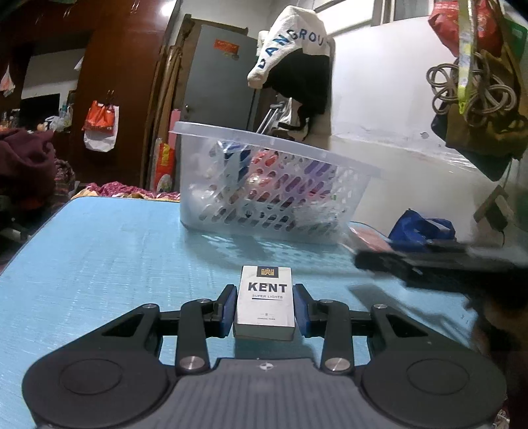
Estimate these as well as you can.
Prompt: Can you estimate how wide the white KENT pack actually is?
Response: 3.1 cm

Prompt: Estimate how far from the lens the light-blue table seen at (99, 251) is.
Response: 20.9 cm

